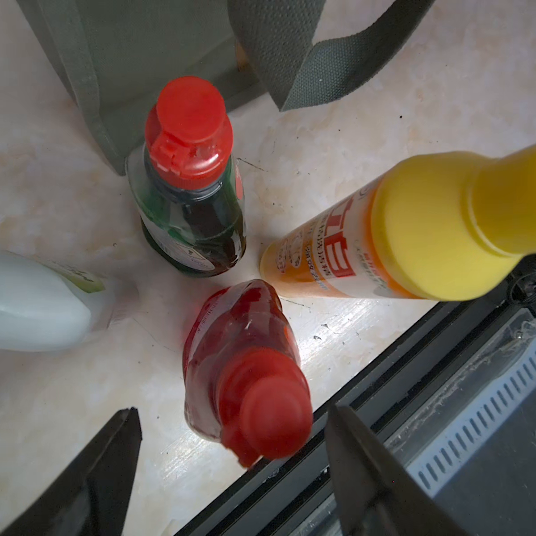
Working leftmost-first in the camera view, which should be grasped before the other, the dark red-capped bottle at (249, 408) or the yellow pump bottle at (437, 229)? the dark red-capped bottle
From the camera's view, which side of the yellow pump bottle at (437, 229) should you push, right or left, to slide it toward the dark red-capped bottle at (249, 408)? right
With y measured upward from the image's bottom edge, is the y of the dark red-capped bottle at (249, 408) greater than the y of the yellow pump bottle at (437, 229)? no
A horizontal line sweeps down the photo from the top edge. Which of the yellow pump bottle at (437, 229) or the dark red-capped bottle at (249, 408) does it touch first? the yellow pump bottle
